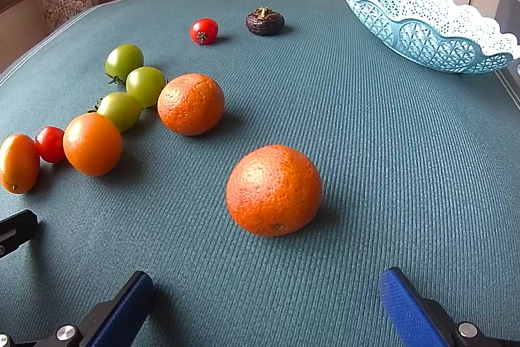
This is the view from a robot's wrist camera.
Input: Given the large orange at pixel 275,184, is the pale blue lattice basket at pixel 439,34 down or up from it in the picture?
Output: up
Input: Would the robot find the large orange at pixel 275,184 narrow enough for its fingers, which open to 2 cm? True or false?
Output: False
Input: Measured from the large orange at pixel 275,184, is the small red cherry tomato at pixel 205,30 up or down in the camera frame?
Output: up
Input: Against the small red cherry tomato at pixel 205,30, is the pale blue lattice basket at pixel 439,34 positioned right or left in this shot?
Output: right
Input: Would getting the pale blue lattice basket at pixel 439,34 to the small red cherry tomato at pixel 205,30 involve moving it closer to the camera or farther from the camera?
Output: farther
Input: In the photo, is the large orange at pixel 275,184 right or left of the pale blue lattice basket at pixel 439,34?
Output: left
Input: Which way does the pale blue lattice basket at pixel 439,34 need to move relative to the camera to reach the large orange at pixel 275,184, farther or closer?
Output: closer
